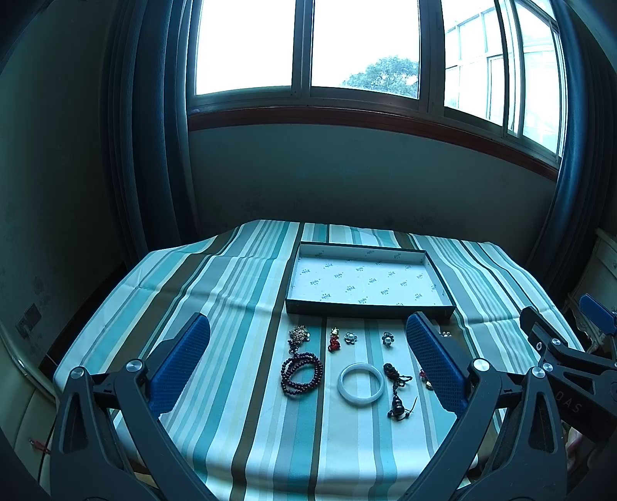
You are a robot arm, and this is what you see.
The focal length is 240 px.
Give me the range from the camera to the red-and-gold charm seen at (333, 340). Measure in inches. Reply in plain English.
Maybe 14.3 in.
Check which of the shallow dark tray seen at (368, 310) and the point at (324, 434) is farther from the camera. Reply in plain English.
The shallow dark tray seen at (368, 310) lies farther out.
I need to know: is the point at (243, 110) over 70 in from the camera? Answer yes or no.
no
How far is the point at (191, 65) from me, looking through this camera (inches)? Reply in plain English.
Approximately 29.4 in.
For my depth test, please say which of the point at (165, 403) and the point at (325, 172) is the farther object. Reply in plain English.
That would be the point at (325, 172).
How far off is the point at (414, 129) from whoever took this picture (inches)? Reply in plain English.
It's about 31.0 in away.
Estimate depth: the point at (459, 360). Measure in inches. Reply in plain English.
That's 2.7 in.
